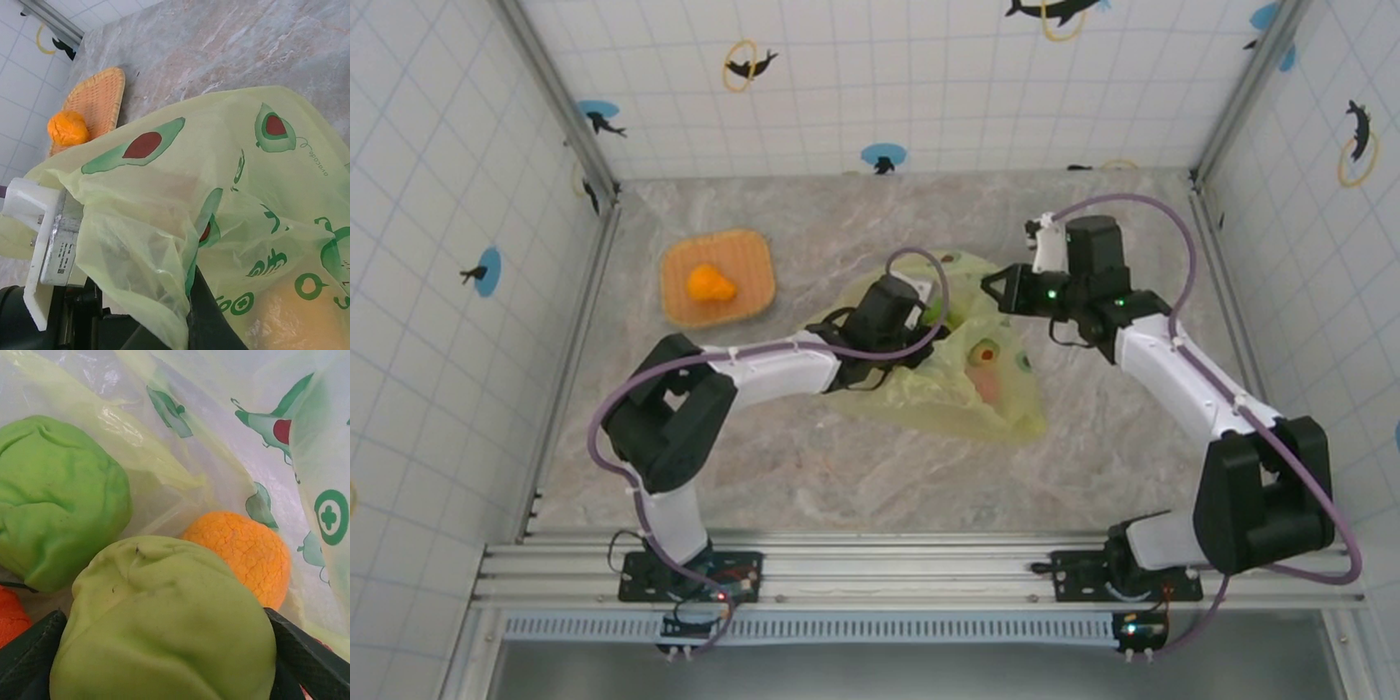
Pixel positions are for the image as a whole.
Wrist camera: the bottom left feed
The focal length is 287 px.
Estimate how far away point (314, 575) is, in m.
0.23
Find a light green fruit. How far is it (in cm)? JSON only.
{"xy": [166, 627], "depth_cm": 6.8}
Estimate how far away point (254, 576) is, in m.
0.14
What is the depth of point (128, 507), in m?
0.14
